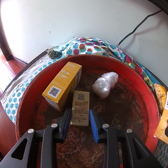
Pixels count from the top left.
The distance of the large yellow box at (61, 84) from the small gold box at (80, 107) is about 49 mm.
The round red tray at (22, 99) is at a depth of 109 mm.
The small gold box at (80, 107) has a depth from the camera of 127 mm.
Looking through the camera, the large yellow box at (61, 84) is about 123 mm away.
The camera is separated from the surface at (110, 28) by 274 mm.
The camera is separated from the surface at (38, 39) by 485 mm.
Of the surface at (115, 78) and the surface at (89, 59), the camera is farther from the surface at (89, 59).
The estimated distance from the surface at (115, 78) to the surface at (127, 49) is 243 mm.
